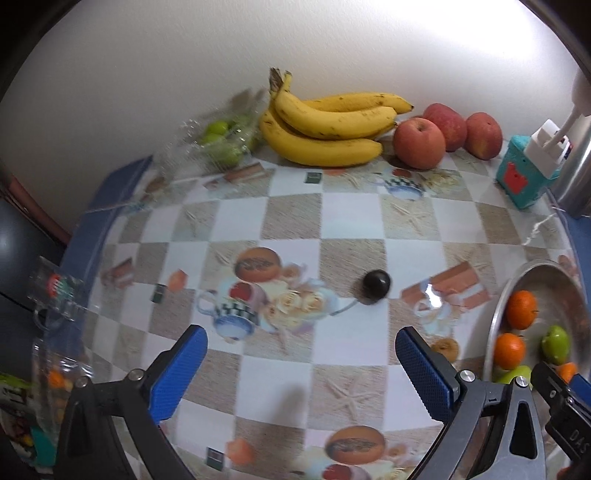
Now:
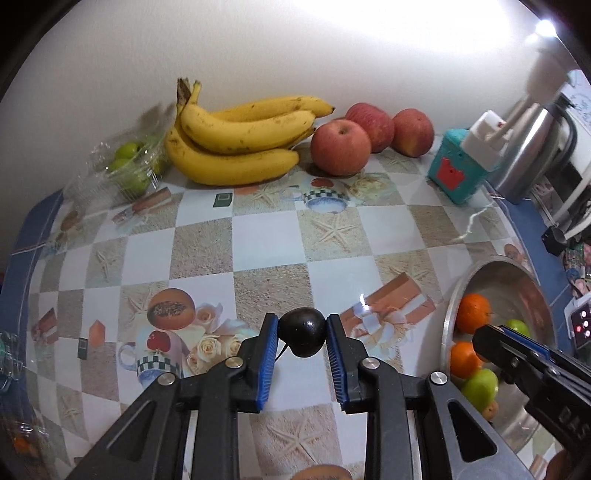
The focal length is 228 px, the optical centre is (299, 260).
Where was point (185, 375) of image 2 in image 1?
[261, 322]
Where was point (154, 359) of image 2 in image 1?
[233, 306]
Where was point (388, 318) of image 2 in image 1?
[448, 299]
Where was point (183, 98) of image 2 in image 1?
[276, 86]
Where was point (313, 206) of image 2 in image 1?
[393, 192]
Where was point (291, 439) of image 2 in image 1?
[344, 395]
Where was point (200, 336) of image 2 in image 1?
[282, 290]
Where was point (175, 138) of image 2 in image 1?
[269, 120]
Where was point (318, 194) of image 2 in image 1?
[398, 182]
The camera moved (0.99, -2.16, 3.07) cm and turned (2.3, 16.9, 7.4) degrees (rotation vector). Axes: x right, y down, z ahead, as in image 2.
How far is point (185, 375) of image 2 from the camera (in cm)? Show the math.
Same point in image 1: (261, 322)
Lens distortion: too large to triangulate
Estimated depth ≈ 15.7 cm
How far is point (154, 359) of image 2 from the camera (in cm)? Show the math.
Same point in image 1: (233, 306)
Lens distortion: too large to triangulate
Estimated depth ≈ 15.9 cm
